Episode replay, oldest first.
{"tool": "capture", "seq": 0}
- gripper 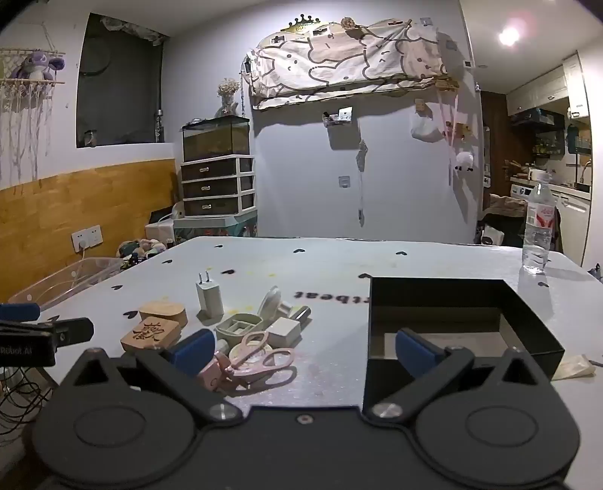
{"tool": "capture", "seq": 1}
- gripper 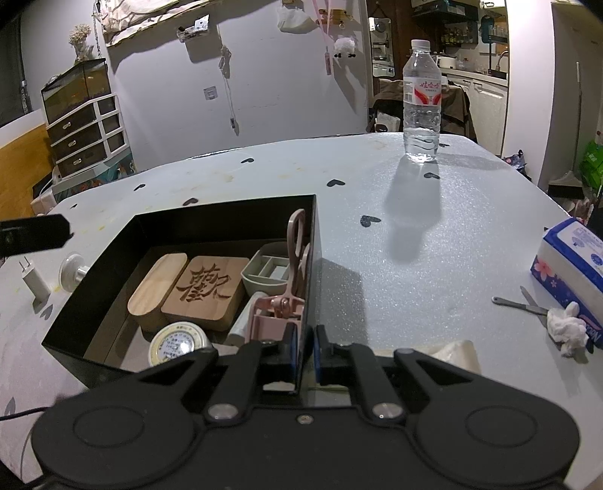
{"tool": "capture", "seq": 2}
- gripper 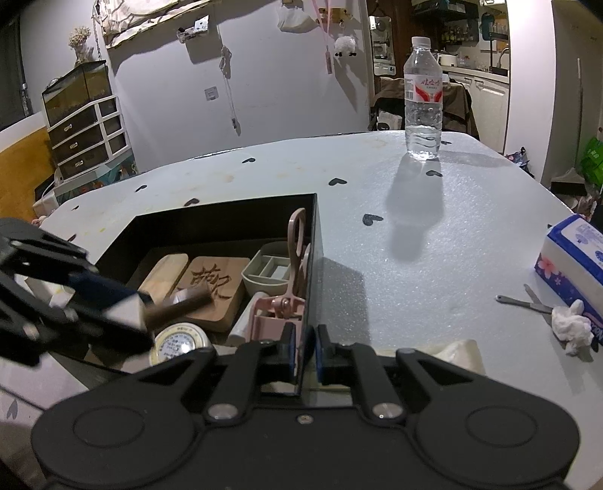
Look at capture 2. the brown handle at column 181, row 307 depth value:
14.9 centimeters
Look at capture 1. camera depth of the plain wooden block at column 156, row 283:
22.9 centimeters
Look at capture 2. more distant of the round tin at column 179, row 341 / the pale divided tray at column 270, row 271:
the pale divided tray
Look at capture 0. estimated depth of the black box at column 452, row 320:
33.2 centimeters
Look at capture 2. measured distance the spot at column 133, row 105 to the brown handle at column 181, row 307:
129.4 centimeters
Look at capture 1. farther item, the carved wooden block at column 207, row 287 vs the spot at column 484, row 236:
the spot at column 484, row 236
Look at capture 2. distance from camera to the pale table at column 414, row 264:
24.6 centimeters
